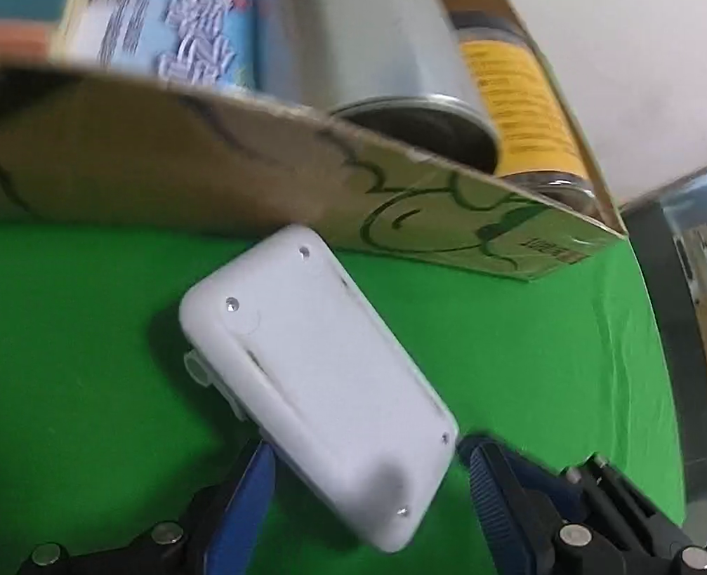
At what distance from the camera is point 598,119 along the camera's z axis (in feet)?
4.451

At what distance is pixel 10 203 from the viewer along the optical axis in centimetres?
9.5

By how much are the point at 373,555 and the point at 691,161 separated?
2308 millimetres

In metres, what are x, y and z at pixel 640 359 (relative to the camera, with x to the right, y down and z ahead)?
(0.330, 0.075, 0.414)

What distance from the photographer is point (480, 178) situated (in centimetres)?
14.3

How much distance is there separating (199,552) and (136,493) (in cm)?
5.6

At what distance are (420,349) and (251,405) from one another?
0.105m

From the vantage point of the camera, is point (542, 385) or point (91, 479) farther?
point (542, 385)

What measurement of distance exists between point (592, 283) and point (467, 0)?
303mm

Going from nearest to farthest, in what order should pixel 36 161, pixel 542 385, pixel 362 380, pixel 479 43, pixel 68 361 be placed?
pixel 36 161, pixel 68 361, pixel 362 380, pixel 479 43, pixel 542 385

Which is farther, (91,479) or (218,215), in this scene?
(218,215)

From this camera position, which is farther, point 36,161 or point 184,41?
point 184,41

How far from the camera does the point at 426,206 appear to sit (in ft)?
0.519

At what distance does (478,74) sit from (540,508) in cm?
17.6

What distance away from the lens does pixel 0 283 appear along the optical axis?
100 millimetres

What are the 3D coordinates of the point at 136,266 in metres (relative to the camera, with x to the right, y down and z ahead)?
(-0.072, -0.008, 0.132)

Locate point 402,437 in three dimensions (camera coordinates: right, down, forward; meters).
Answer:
(0.017, 0.051, 0.141)

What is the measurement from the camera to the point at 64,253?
11.7 centimetres

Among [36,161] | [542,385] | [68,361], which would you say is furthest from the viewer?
[542,385]

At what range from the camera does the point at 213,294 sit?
118mm

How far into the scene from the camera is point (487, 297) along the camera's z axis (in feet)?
0.833

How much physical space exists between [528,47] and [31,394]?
262 mm

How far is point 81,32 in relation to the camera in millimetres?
100
